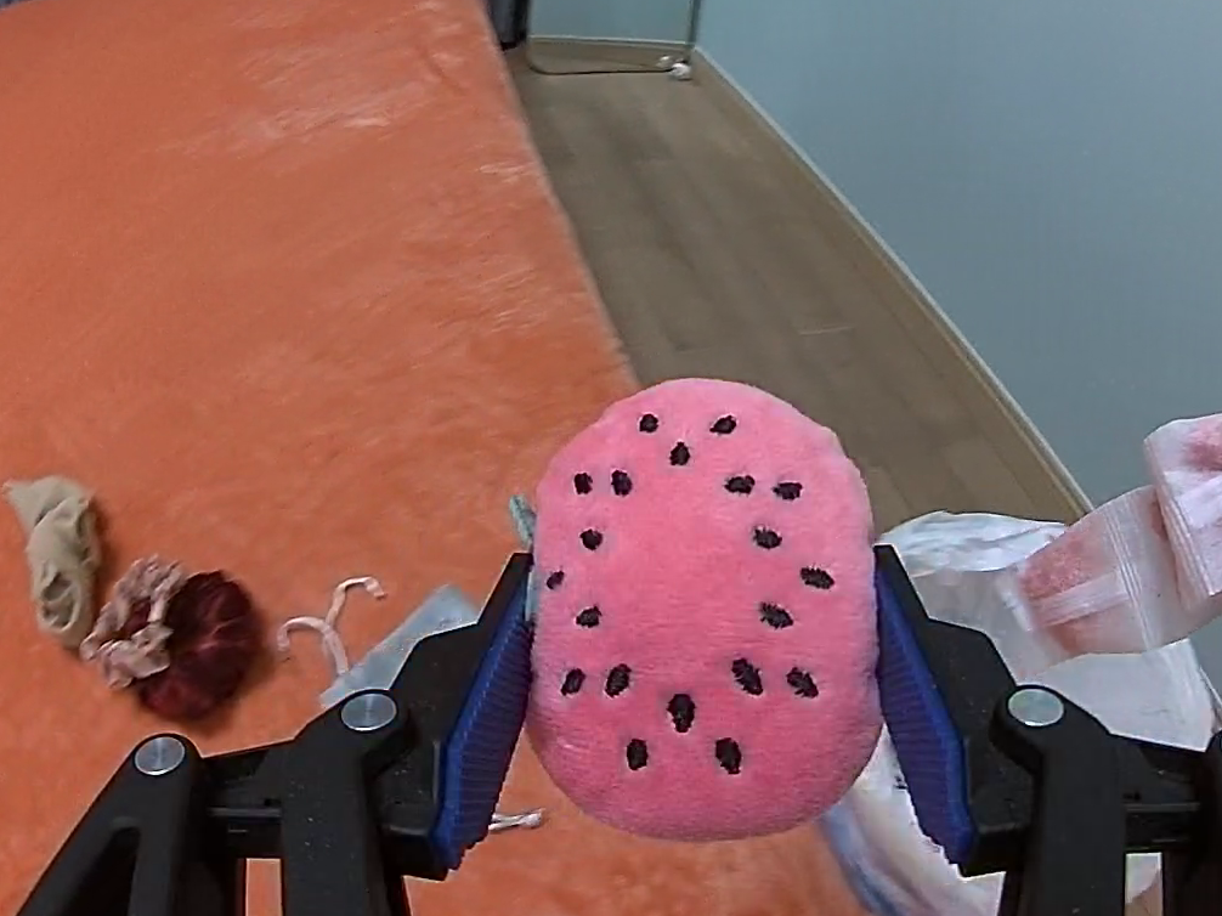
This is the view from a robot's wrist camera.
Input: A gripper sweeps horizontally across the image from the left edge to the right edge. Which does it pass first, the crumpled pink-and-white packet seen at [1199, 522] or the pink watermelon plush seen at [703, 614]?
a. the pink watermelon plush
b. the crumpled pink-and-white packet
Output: a.
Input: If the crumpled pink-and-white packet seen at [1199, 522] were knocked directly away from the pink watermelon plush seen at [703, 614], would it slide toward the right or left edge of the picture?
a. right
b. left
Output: a.
